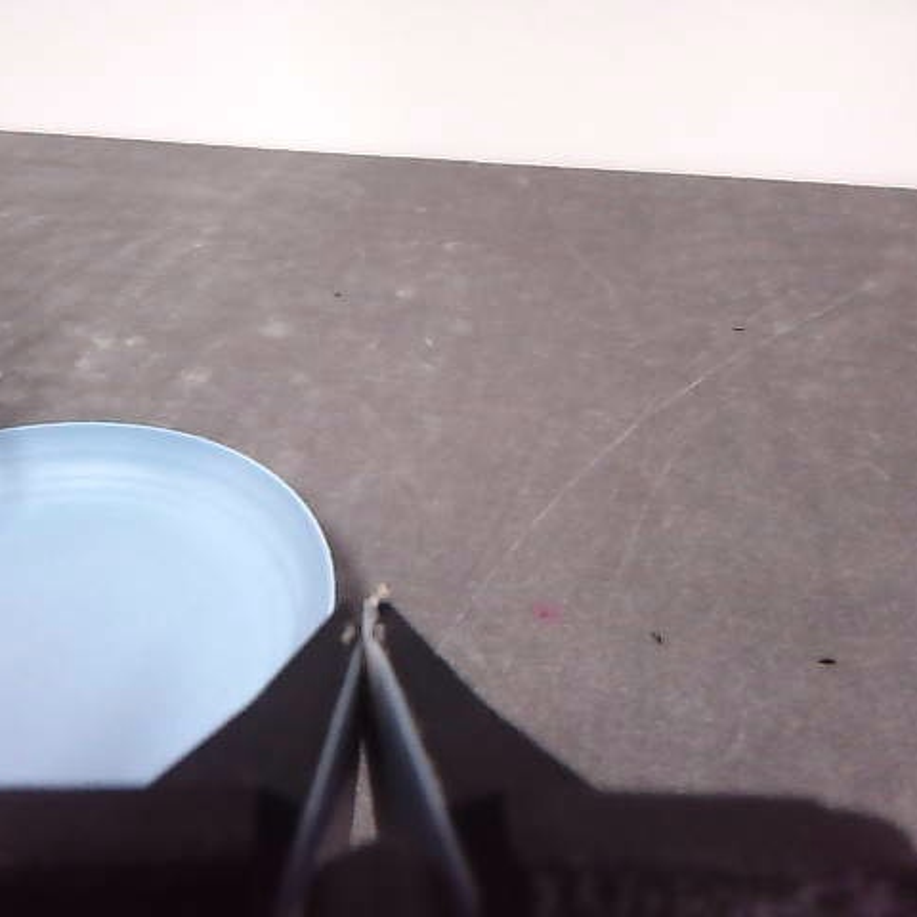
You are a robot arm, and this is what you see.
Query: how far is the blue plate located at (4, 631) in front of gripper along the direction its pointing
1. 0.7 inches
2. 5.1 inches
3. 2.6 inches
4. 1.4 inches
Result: 2. 5.1 inches
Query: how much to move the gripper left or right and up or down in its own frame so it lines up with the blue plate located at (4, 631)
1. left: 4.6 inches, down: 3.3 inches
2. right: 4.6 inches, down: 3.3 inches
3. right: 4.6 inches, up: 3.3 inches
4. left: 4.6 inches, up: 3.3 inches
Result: 1. left: 4.6 inches, down: 3.3 inches
